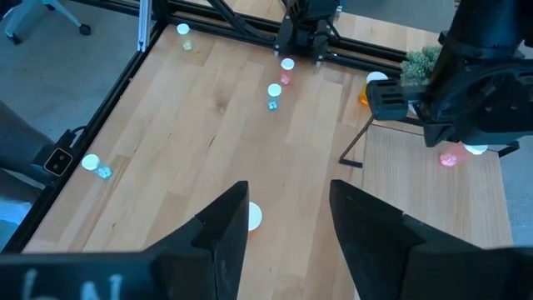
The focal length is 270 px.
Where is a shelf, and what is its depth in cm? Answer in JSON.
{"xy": [416, 200], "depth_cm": 36.3}
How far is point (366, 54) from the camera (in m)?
0.670
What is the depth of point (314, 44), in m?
0.636
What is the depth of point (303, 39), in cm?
62.6
